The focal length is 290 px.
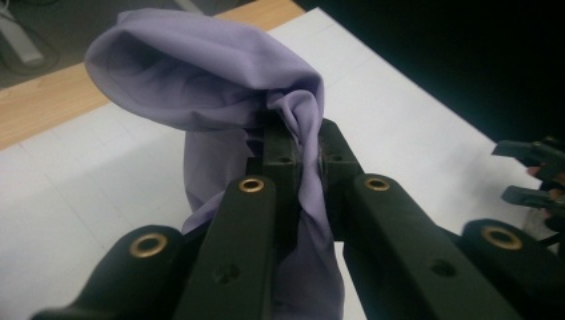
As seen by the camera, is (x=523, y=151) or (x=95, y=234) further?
(x=523, y=151)

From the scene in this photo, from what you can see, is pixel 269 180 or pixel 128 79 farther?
pixel 128 79

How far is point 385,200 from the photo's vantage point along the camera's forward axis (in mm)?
72

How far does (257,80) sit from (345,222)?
0.182 feet

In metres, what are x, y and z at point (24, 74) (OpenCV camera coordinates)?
(-0.976, -0.327, 1.086)

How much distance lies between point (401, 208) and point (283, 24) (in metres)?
0.51

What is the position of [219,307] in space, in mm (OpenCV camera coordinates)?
(-10, 23, 45)

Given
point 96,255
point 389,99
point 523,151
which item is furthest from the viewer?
point 389,99

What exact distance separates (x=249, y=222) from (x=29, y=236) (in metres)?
0.30

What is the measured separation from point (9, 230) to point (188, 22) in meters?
0.29

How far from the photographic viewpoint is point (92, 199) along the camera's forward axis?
291 mm

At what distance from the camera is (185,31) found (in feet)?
0.33

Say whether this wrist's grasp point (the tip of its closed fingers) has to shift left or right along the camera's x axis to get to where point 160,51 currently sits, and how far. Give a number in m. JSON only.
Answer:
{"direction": "left", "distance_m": 0.050}

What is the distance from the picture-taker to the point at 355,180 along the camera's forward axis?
0.265 feet

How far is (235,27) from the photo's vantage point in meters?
0.11

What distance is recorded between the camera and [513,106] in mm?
589

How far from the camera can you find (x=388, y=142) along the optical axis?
43.1 centimetres

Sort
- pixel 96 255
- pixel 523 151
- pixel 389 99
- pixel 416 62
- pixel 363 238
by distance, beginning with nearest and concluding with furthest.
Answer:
1. pixel 363 238
2. pixel 96 255
3. pixel 523 151
4. pixel 389 99
5. pixel 416 62

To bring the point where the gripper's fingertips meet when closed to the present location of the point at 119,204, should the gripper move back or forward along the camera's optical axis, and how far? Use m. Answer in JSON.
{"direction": "forward", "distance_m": 0.187}

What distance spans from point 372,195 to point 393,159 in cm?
36.8

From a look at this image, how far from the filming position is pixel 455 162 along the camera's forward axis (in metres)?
0.44

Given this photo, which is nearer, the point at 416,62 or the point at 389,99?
the point at 389,99

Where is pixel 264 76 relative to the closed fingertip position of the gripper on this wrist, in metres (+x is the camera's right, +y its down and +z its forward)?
(-0.011, -0.025, -0.006)

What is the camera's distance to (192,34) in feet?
0.33

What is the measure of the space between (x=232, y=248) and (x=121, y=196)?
0.29 meters

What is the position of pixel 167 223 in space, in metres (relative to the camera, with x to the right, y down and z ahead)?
(-0.119, 0.064, 0.296)

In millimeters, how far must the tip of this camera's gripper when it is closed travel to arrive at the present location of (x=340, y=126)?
329
